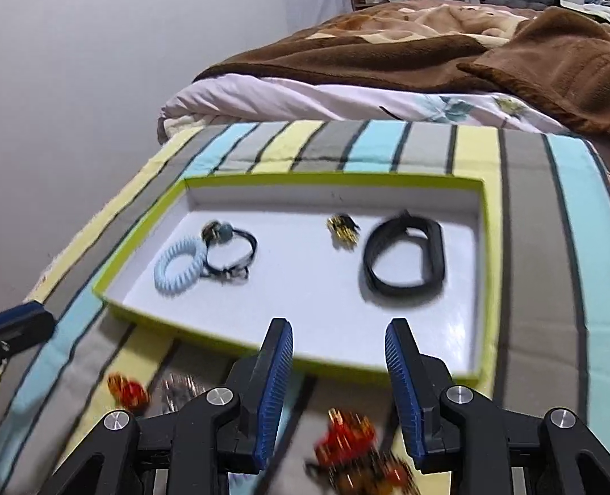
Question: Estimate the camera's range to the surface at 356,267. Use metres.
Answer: Close to 0.239 m.

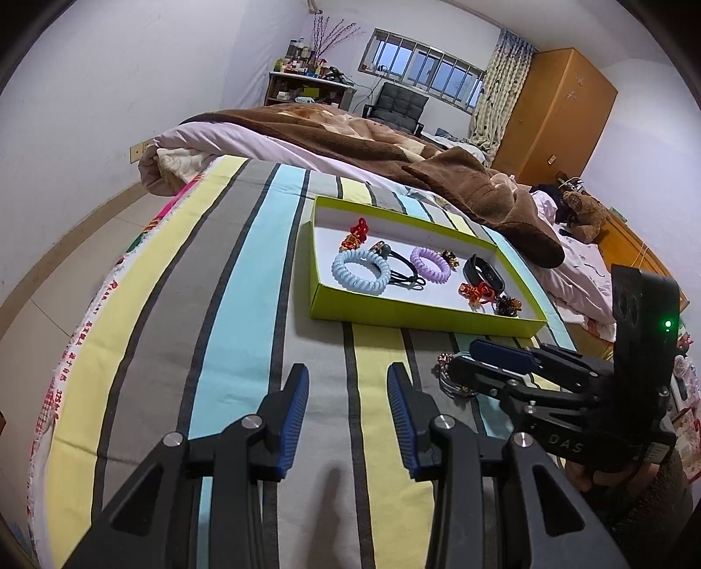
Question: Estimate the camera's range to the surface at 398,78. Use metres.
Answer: Close to 1.947 m.

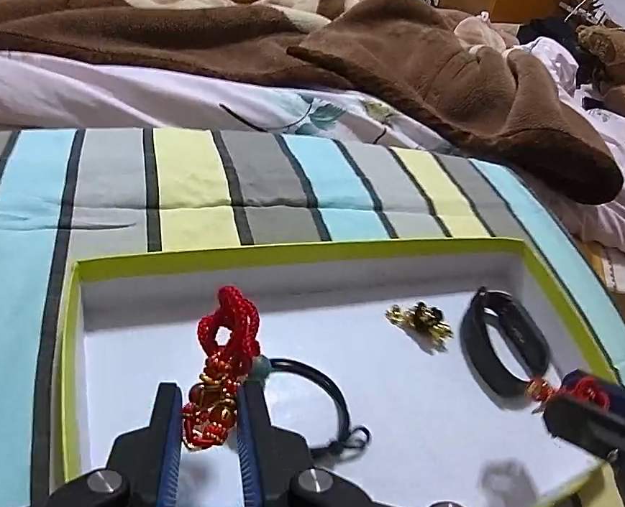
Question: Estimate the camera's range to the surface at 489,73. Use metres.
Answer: Close to 0.591 m.

